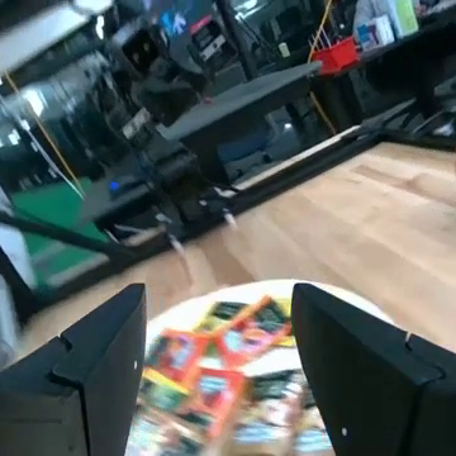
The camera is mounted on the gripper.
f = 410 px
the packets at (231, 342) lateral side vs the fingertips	right
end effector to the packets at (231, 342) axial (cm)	24.2
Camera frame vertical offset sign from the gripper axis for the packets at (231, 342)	down
